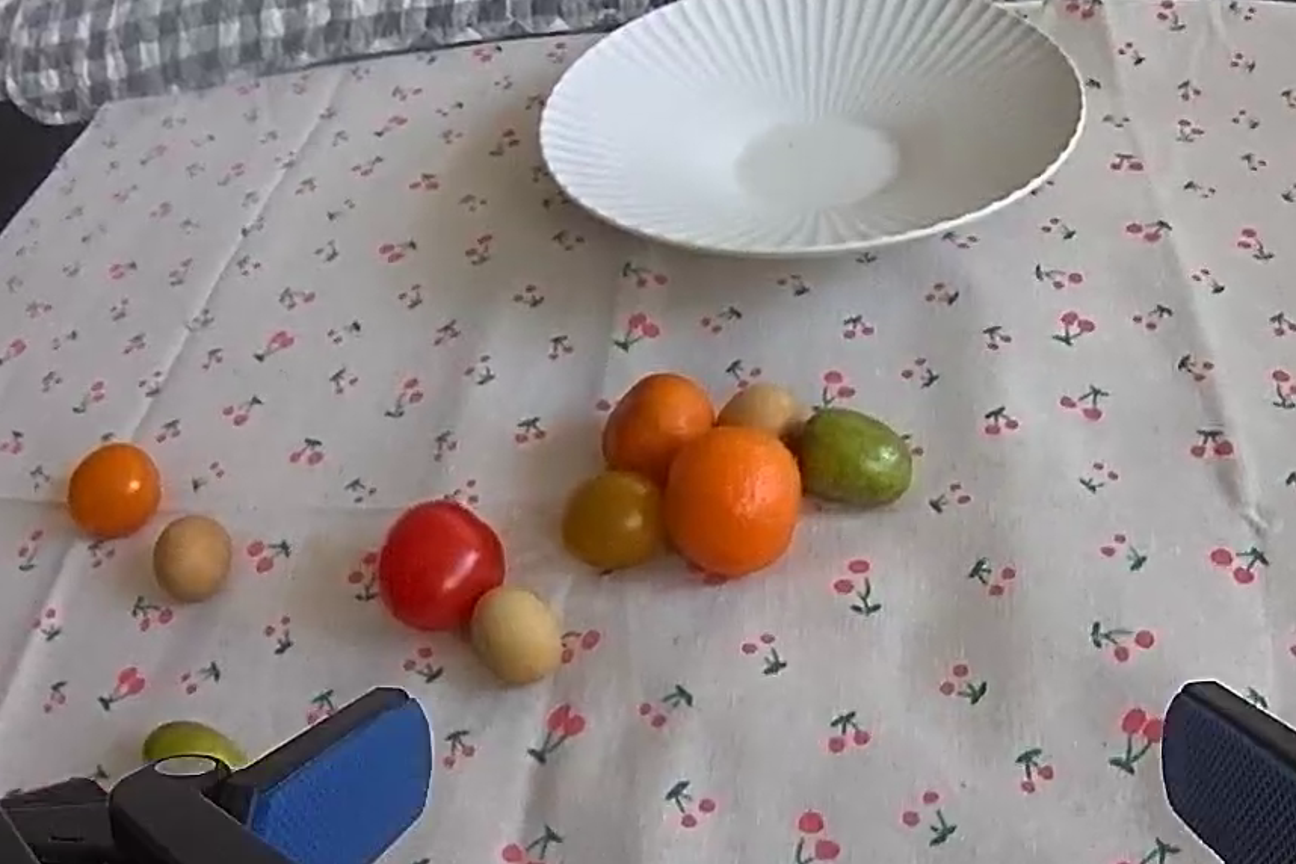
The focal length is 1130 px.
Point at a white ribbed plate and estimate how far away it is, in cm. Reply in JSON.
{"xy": [810, 114], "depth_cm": 47.7}
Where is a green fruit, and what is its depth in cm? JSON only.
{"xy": [852, 461], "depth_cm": 32.5}
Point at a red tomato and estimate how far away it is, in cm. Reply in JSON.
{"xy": [440, 556], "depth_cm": 30.3}
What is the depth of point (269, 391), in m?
0.397
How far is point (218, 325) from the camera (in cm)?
42.7
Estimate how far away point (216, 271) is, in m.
0.452
